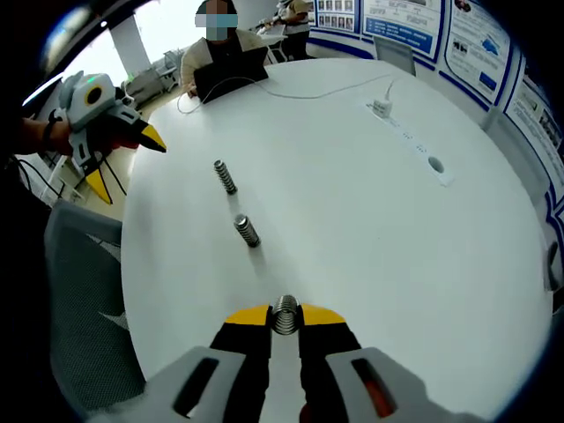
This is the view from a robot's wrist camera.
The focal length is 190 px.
Compare the spot at [167, 211] with the spring at [284, 314]: which one is closer to the camera? The spring at [284, 314]
depth of the spot at [323, 130] ~308 mm
So how far away from us is the spot at [367, 275] in this picture? ~188 mm
Is it the spot at [374, 207] or the spot at [422, 98] that's closer to the camera? The spot at [374, 207]
Looking at this photo, what's the depth of the spot at [136, 244]? ~230 mm
How far is the spot at [361, 172] from me, looking through this camera? ~257 mm
If you stretched a string from the spot at [167, 211] straight to the spring at [284, 314], how long would it be? ~252 mm
